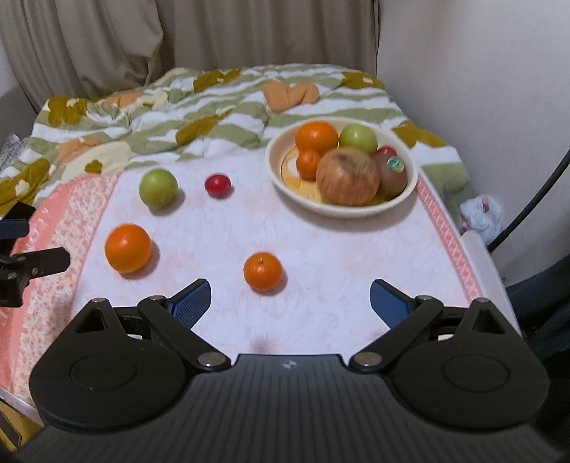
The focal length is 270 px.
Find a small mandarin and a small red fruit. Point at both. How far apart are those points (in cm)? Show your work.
Small mandarin: pixel (263, 271), depth ≈ 23.9 cm
Small red fruit: pixel (217, 185), depth ≈ 32.9 cm
Offset across the image ≈ 11.3 cm
Depth offset = 32.9 - 23.9 = 9.0 cm
Total distance = √(offset across the image² + depth offset²) = √(11.3² + 9.0²) = 14.4 cm
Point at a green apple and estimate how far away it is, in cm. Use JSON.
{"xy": [157, 188], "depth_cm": 30.2}
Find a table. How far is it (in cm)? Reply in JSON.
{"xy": [321, 249], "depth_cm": 28.4}
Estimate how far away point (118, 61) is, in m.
1.001
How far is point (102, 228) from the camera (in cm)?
31.2
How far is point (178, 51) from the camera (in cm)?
111.5
